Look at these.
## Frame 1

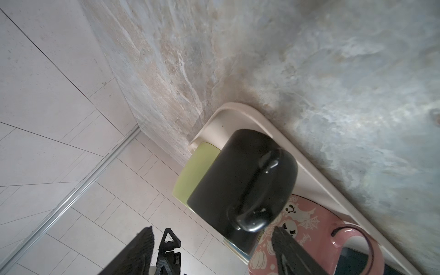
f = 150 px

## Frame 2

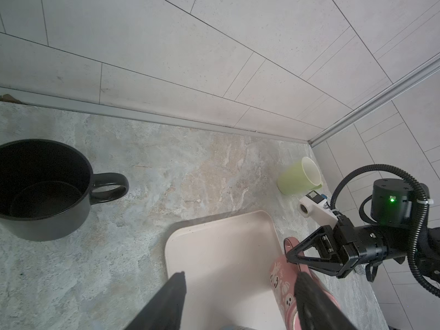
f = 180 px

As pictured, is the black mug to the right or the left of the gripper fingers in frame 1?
right
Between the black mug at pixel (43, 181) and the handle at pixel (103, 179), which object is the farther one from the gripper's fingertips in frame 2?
black mug
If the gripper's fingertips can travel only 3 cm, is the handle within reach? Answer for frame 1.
Nope.
